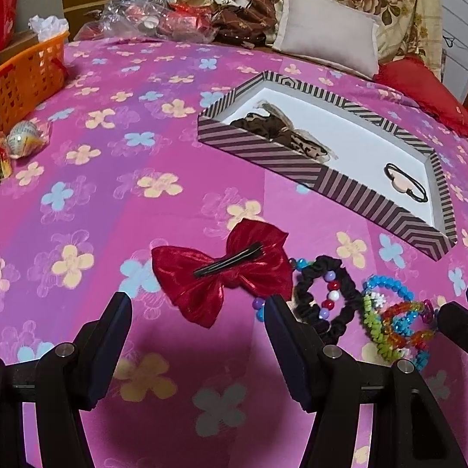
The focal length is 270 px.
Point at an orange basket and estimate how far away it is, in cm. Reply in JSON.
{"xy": [11, 91], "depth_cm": 30.5}
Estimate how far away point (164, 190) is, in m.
0.257
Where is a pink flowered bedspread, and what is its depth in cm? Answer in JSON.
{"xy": [199, 426], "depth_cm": 13.8}
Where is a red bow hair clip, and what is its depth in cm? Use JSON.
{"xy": [194, 279], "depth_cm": 18.8}
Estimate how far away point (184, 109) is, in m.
0.354
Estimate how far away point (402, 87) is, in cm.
55.4
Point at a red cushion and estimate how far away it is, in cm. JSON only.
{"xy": [398, 78], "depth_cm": 57.3}
